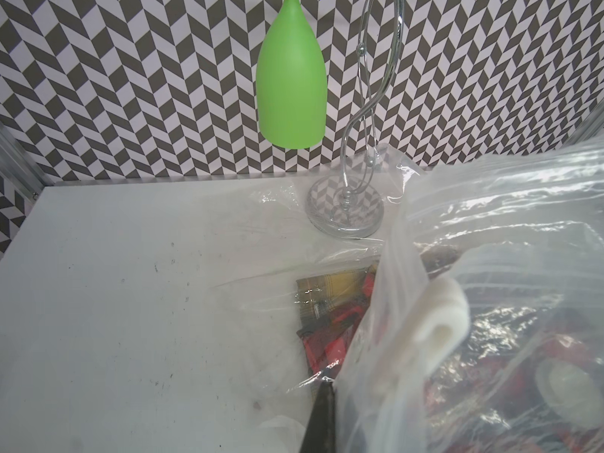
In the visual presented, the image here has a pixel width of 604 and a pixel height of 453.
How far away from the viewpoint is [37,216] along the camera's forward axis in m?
0.429

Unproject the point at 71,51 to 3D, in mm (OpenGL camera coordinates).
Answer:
(-301, 215, -351)

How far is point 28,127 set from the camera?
0.406 metres

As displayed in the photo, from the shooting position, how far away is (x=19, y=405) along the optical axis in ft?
0.899

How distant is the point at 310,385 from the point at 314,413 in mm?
261

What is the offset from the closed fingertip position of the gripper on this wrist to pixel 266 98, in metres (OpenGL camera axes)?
(-0.040, 0.179, -0.178)

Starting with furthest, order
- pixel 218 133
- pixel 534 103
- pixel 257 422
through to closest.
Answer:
1. pixel 534 103
2. pixel 218 133
3. pixel 257 422

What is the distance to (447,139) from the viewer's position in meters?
0.572

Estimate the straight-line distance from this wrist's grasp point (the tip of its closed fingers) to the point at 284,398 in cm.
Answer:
23.8

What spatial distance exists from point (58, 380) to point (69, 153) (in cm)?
34.1

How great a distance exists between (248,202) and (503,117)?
1.907ft

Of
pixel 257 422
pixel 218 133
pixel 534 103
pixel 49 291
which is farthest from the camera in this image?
pixel 534 103

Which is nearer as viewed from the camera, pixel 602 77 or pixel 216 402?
pixel 216 402

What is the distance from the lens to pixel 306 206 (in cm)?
47.9

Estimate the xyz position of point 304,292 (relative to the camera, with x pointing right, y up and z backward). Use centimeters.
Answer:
(0.6, -9.1, -36.8)

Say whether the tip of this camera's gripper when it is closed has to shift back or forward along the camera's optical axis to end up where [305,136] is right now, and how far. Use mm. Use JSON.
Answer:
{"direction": "forward", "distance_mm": 204}

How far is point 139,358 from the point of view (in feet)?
1.011

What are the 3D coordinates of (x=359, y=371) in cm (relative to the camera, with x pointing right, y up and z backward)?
(1.5, -3.5, -6.3)

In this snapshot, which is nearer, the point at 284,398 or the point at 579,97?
the point at 284,398

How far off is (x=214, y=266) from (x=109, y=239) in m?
0.176

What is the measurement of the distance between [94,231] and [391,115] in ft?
1.834

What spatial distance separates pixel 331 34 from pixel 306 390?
0.458m

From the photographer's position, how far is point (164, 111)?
42.3 centimetres

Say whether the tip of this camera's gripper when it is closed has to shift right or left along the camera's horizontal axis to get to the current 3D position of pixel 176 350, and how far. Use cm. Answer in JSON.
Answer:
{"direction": "left", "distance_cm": 15.9}

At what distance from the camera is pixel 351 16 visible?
1.221ft

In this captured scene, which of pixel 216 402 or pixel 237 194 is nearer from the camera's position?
pixel 216 402

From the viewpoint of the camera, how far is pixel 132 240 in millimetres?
411
